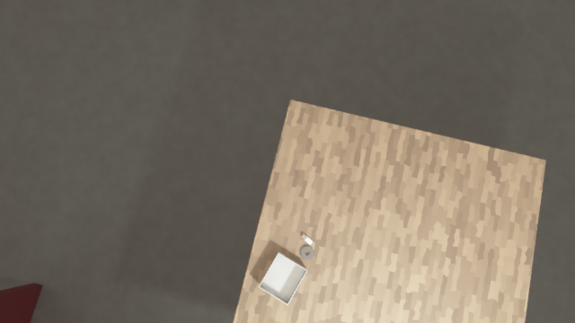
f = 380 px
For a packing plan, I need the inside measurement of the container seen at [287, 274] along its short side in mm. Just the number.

92

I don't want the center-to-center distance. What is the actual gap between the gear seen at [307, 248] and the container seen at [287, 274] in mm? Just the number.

19

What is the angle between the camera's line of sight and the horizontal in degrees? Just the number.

80

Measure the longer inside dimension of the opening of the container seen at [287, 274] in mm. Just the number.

106

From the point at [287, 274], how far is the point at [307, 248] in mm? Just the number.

97

